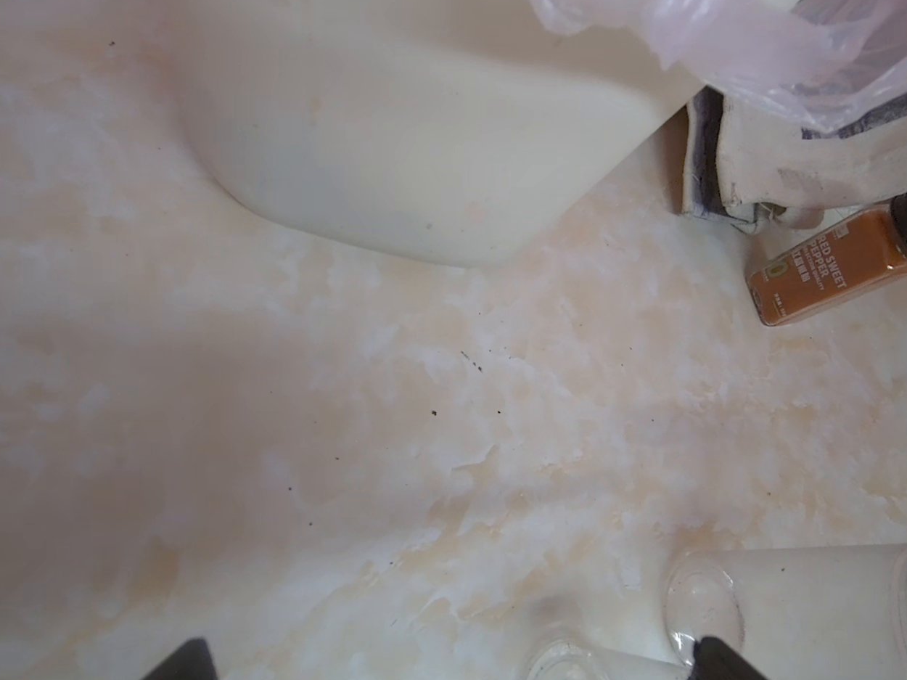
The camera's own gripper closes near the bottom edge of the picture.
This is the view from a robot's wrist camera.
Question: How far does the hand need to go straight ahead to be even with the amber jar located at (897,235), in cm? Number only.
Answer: 23.0

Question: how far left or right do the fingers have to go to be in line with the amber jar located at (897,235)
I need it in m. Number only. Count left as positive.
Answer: -0.261

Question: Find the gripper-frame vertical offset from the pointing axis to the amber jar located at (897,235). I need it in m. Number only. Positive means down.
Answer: -0.031

